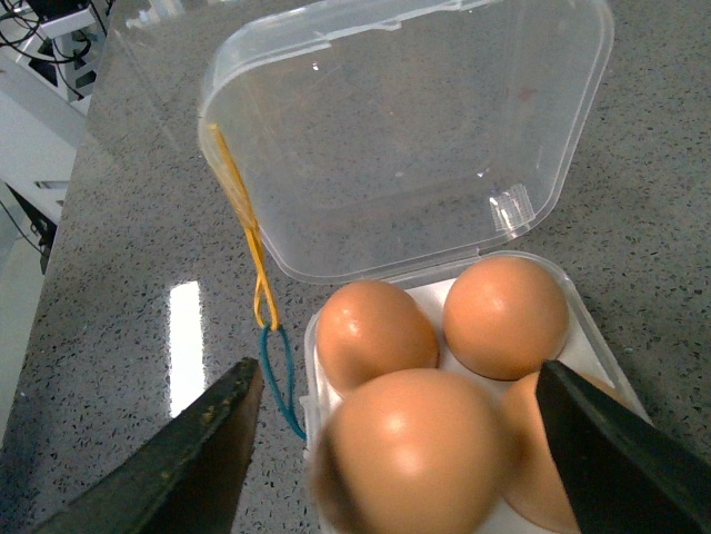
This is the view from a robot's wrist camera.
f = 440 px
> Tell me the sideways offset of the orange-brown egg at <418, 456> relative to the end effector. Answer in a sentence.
Compared with the fingertips, the orange-brown egg at <418, 456> sits off to the side by 0.2 inches to the right.
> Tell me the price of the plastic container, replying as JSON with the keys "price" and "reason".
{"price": null, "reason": "The photo does not show what the container cost, so I can't tell."}
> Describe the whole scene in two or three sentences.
An open, clear plastic container sits on a speckled grey surface, with brown eggs in its lower half and one egg held up close to the camera between dark gripper fingers. A yellow band linked to a teal one hangs from the lid. Black cables and pale equipment show at the upper left.
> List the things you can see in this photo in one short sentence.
Brown eggs, a clear plastic container with its lid open, yellow and teal bands, a speckled grey surface, dark gripper fingers, and some cables and white equipment are in view.
